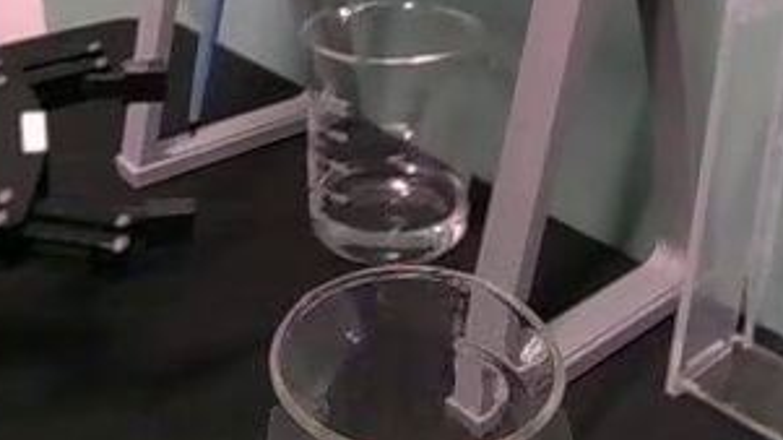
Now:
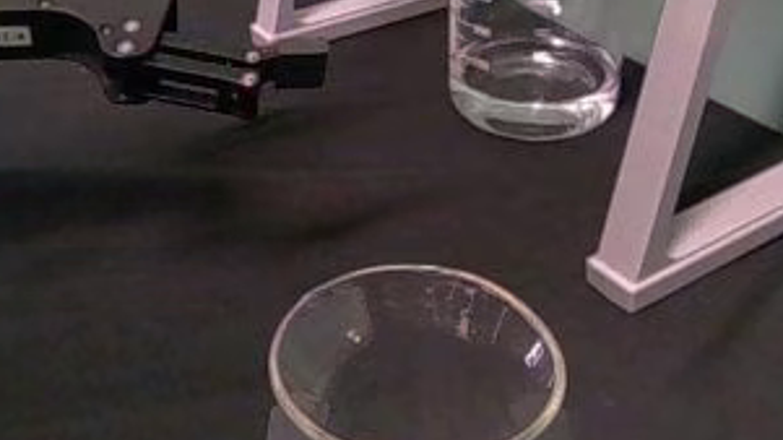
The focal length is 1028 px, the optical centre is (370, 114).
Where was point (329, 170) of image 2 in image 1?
[197, 306]
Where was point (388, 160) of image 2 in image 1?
[254, 292]
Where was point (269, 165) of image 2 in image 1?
[138, 303]
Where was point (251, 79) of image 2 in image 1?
[122, 243]
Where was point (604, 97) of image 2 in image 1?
[455, 220]
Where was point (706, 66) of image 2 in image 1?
[539, 210]
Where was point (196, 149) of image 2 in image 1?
[65, 290]
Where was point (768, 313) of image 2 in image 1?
[607, 429]
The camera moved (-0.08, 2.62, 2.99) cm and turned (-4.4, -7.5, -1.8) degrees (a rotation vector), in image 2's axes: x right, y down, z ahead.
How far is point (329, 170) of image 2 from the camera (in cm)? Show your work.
Same point in image 1: (197, 306)
Lens distortion: small
Corrected for the turn = (197, 306) rotated by (4.4, 7.5, 1.8) degrees = (330, 220)
Parallax in y = 220 - 170 = 50 px
Pixels from centre = 220 - 114 = 106 px
Depth = (focal length · move down - pixels from centre · move ahead) / parallax = (1028 · 2.62 - 106 · 2.99) / 50 = (2693.36 - 316.94) / 50 = 2376.42 / 50 = 47.5 cm
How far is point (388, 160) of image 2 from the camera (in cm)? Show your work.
Same point in image 1: (254, 292)
Lens distortion: small
Corrected for the turn = (254, 292) rotated by (4.4, 7.5, 1.8) degrees = (385, 209)
Parallax in y = 209 - 160 = 49 px
Pixels from centre = 209 - 114 = 95 px
Depth = (focal length · move down - pixels from centre · move ahead) / parallax = (1028 · 2.62 - 95 · 2.99) / 49 = (2693.36 - 284.05) / 49 = 2409.31 / 49 = 49.2 cm
